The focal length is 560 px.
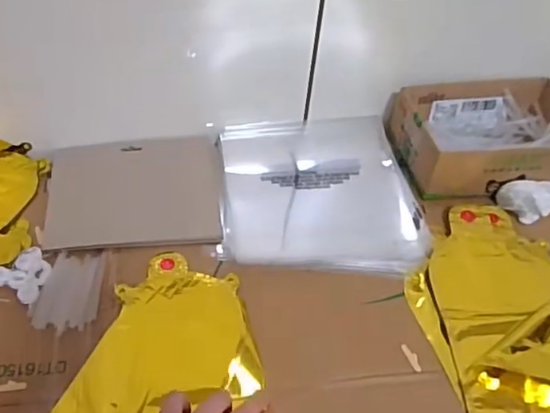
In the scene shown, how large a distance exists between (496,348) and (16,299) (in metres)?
0.46

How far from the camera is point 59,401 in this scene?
469 mm

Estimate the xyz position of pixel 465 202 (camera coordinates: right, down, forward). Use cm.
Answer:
(20.7, -0.4, 66.9)

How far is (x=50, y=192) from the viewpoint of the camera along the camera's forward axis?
643 mm

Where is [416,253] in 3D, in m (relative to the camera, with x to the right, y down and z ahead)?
(0.141, 0.049, 0.610)

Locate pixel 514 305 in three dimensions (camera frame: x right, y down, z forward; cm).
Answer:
(22.2, 9.5, 57.6)

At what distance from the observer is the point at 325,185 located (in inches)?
26.65

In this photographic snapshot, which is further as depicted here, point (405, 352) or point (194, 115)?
point (194, 115)

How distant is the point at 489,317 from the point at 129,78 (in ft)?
1.55

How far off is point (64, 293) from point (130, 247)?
86mm

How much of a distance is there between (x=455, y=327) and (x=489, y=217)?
0.15 meters

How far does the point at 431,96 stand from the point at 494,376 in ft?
1.10

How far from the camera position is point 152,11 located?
637 mm

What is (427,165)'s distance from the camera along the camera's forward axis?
66.2 cm

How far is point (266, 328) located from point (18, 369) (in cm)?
23.7

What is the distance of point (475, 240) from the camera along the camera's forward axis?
63.7 centimetres

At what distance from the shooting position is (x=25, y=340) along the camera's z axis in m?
0.51

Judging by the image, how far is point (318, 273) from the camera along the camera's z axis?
0.60 meters

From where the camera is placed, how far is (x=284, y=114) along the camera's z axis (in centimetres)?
73.5
